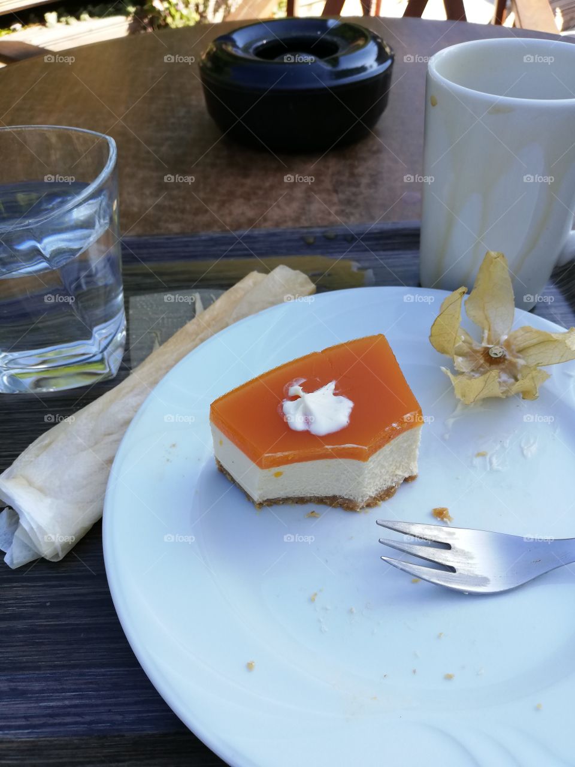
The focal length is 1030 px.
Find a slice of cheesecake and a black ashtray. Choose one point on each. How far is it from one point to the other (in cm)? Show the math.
Slice of cheesecake: pixel (322, 429), depth: about 39.5 cm
Black ashtray: pixel (297, 82), depth: about 56.3 cm
Gap across the image: about 18.2 cm
Depth gap = 56.3 - 39.5 = 16.8 cm
Distance = sqrt(gap across the image^2 + depth gap^2) = sqrt(18.2^2 + 16.8^2) = 24.8 cm
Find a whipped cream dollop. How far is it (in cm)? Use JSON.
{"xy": [317, 410], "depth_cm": 39.6}
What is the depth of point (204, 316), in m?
0.478
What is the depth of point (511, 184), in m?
0.441
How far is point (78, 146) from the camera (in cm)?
45.5
